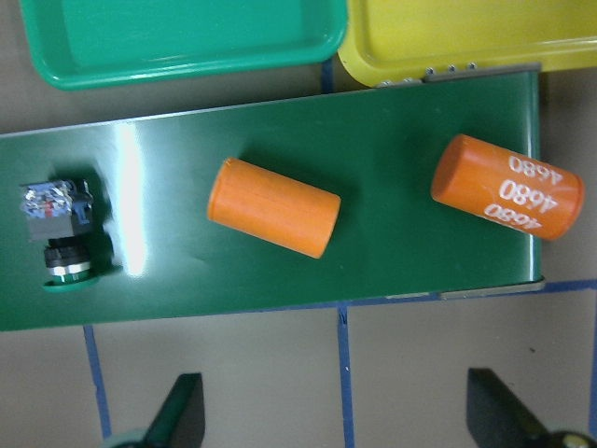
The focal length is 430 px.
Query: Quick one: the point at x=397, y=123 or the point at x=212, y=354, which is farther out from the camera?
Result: point at x=212, y=354
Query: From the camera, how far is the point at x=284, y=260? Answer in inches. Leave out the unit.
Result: 12.1
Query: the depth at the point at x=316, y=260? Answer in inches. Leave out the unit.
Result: 12.0
